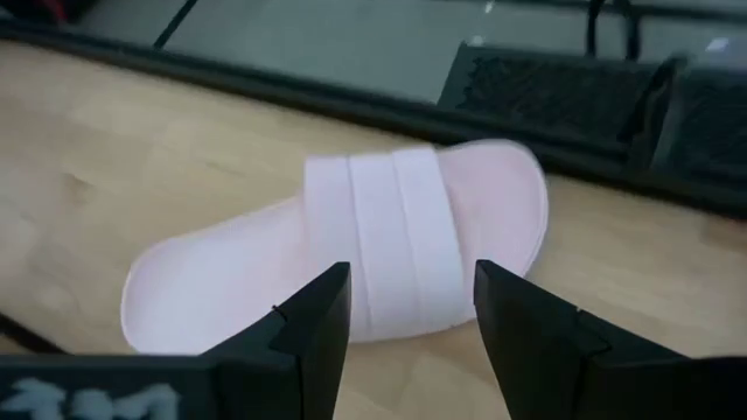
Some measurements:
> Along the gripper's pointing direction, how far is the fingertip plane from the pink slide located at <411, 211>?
Around 71 mm
